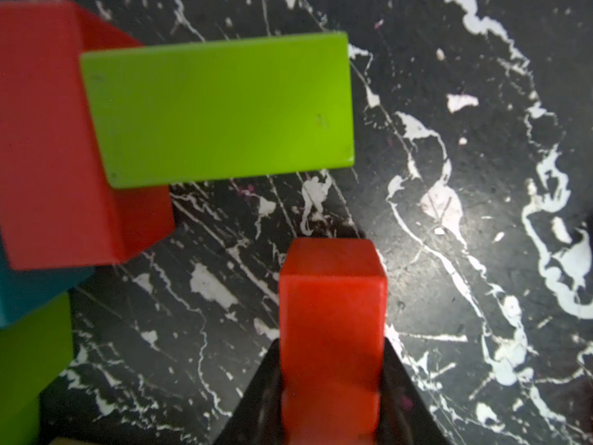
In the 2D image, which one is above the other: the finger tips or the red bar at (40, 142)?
the red bar at (40, 142)
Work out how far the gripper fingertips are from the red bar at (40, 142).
0.097m
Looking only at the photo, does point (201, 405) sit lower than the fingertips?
yes
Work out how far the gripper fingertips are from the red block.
0.039m
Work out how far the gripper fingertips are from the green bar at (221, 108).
0.082m
